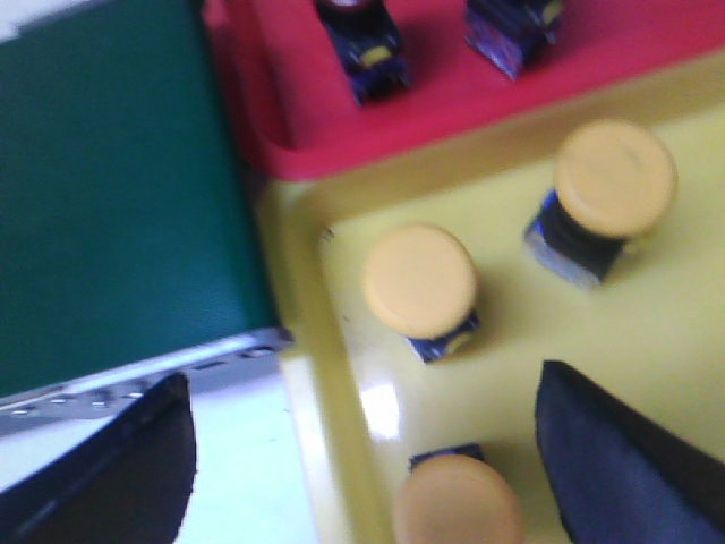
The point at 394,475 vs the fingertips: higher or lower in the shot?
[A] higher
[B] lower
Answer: B
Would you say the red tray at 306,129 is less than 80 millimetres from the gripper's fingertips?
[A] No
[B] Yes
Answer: A
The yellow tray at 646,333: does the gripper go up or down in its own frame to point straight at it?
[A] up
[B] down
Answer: B
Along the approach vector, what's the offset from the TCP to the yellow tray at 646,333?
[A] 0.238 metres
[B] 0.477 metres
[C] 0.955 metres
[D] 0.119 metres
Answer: D
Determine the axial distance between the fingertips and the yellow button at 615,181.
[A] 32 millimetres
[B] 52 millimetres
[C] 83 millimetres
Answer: C
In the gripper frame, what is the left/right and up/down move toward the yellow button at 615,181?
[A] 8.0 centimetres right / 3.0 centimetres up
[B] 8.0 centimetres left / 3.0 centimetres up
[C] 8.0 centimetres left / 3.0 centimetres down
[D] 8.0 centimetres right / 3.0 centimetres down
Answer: A
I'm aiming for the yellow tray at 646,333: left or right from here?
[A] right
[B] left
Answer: A
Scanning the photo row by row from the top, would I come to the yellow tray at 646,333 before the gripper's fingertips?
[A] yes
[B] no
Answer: A
